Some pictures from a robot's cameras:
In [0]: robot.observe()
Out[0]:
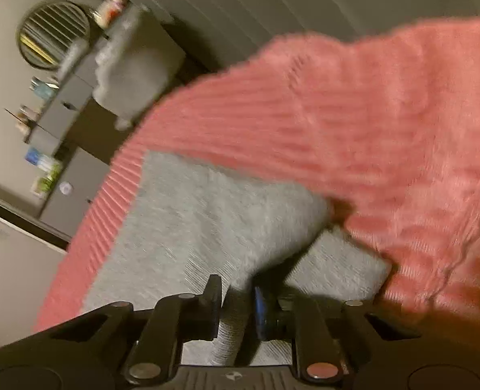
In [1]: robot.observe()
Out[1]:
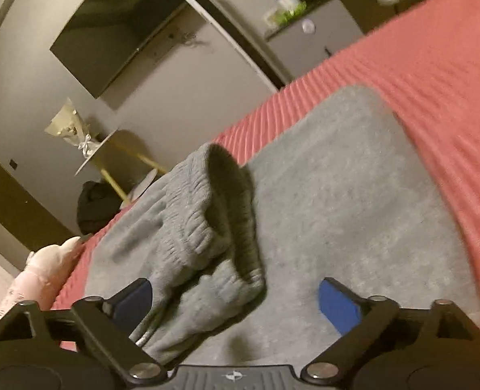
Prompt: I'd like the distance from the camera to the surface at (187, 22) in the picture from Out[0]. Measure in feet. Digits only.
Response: 4.3

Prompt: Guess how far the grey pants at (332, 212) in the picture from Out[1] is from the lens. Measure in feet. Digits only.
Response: 0.6

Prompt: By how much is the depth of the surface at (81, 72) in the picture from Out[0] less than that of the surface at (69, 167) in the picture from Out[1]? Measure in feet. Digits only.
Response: 4.2

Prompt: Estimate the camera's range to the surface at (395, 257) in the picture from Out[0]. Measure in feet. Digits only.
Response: 0.5

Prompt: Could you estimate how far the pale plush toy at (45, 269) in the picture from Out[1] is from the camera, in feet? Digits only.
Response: 2.2

